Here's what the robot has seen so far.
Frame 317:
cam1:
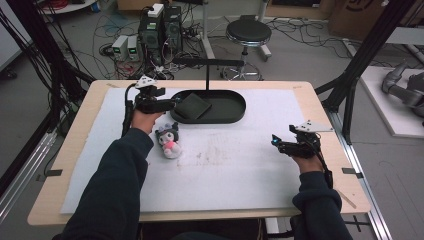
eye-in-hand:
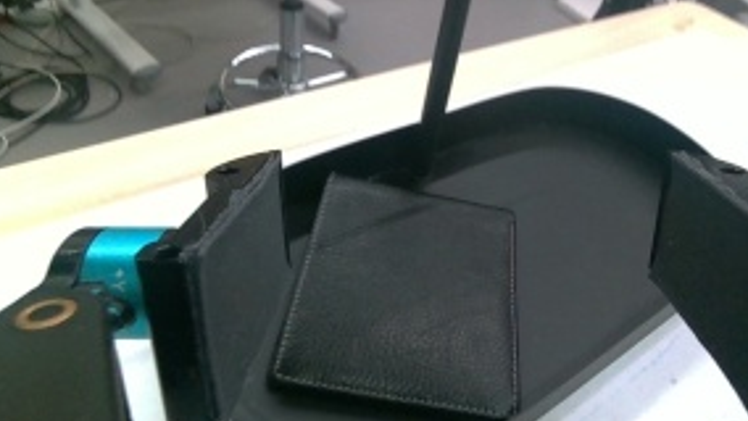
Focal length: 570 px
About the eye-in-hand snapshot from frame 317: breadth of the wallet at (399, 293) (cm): 9.3
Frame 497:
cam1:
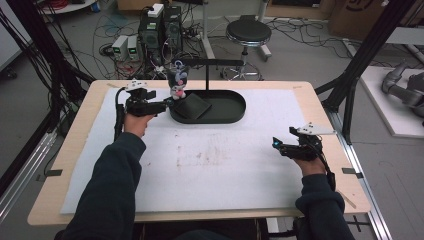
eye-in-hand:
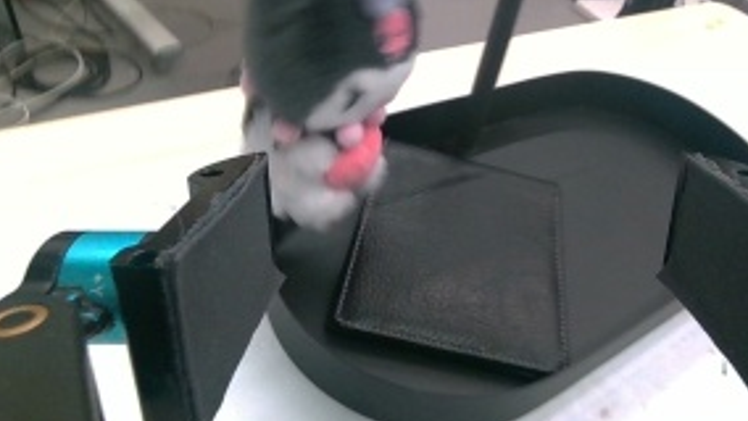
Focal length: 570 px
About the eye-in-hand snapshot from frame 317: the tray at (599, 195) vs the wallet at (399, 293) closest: wallet
